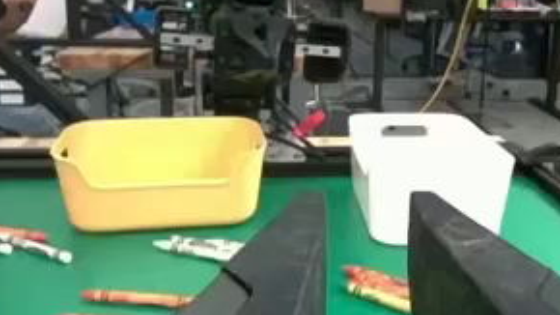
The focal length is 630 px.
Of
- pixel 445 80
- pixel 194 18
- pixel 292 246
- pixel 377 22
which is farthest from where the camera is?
pixel 445 80

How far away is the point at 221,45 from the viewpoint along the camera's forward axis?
1.885 feet

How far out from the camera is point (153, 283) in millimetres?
524

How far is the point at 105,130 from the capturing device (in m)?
0.706

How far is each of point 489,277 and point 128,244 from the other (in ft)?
1.810

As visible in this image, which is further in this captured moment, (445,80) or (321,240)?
(445,80)

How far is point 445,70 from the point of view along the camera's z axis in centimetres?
458.4

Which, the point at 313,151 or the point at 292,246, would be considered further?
the point at 313,151

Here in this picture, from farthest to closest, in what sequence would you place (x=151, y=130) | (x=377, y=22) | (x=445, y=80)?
1. (x=445, y=80)
2. (x=377, y=22)
3. (x=151, y=130)

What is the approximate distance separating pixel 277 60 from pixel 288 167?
0.225m

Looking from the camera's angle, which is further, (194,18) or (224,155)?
(224,155)

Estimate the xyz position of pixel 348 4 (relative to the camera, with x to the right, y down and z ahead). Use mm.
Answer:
(491, -1085, 4369)

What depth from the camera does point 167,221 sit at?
0.617m

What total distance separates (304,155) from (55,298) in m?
0.378

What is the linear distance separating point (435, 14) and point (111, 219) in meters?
3.695

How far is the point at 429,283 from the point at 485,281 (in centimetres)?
1.9

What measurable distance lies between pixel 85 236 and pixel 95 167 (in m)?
0.117

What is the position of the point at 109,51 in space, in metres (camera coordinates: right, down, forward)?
(-0.488, -0.309, 1.823)

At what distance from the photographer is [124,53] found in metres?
1.809

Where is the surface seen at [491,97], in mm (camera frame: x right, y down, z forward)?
(1671, -475, 4828)

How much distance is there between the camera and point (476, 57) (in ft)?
15.373

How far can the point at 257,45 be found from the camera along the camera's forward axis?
562 mm

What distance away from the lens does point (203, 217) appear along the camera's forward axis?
24.43 inches
